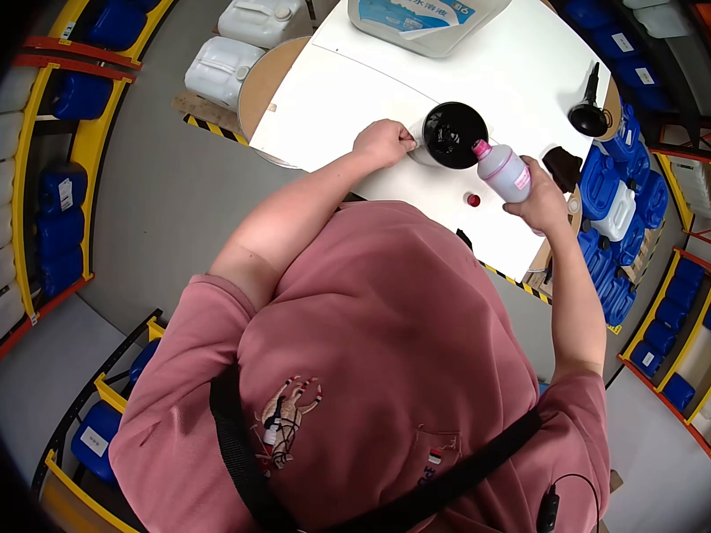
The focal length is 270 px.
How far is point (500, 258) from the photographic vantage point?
2.421 feet

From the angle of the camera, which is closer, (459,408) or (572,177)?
(459,408)

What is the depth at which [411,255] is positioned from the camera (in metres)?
0.261

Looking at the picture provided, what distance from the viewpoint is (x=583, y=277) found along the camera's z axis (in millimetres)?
299

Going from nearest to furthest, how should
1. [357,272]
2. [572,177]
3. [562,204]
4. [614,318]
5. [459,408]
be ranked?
[459,408] → [357,272] → [562,204] → [572,177] → [614,318]

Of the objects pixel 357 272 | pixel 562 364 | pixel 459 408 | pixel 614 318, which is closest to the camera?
pixel 459 408

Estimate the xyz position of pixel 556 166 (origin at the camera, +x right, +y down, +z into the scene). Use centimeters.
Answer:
(57.8, -29.5, 59.9)

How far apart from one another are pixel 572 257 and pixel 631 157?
1.210m

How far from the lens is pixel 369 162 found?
0.385 m

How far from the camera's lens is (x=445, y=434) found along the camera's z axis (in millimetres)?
146

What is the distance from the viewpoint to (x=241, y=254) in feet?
0.877

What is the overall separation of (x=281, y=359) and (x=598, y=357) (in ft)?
1.371

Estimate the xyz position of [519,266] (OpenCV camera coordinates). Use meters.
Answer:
(0.512, 0.002, 0.752)

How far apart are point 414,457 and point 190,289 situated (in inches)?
8.99

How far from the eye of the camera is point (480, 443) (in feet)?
0.475

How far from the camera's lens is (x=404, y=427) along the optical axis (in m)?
0.145

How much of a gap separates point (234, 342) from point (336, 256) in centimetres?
13.3

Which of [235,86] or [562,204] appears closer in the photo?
[562,204]

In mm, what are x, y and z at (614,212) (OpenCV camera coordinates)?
(1254, -261, 861)

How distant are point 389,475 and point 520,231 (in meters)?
0.795

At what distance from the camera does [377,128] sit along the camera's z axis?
40.7cm

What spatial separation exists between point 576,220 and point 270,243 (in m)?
0.954

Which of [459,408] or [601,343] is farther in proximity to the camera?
[601,343]
